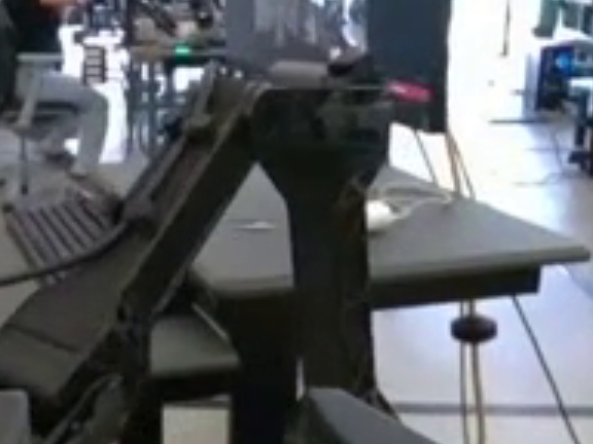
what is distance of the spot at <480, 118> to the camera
about 598.3 cm
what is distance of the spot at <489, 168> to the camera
about 569.1 cm
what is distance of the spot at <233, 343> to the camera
about 108.7 cm
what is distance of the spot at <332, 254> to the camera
about 65.4 cm
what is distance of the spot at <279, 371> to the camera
about 109.3 cm
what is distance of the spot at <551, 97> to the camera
about 597.6 cm
